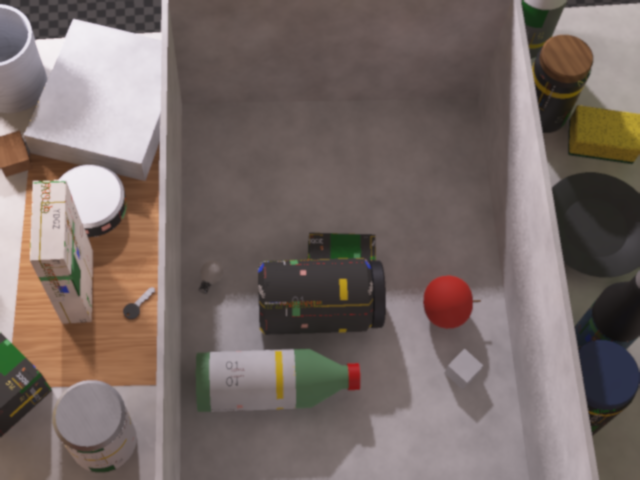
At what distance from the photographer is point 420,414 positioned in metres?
1.175

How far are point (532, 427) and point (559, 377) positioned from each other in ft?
0.412

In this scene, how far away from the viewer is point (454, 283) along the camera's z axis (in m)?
1.181

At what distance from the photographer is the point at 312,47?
1.235 m

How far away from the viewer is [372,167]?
1.306 metres

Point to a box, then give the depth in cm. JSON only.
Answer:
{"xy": [101, 101], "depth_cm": 127.8}

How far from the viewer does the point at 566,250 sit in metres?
1.262

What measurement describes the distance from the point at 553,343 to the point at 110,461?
0.480m

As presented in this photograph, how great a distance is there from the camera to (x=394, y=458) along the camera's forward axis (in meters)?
1.152

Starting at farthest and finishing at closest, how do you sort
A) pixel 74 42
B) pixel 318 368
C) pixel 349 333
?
1. pixel 74 42
2. pixel 349 333
3. pixel 318 368

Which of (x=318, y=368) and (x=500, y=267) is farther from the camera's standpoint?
(x=500, y=267)

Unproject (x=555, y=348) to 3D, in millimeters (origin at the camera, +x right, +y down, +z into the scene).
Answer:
(237, 109, 1037)

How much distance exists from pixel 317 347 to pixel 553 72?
43.1cm

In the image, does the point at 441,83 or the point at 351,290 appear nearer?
the point at 351,290

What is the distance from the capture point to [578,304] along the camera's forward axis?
124.5 cm

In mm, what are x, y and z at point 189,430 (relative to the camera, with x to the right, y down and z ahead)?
(-146, 213, 1154)

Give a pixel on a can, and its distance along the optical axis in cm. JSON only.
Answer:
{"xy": [95, 426], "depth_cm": 104.3}

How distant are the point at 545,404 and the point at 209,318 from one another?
397 mm

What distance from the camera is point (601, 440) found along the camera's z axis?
1176 millimetres
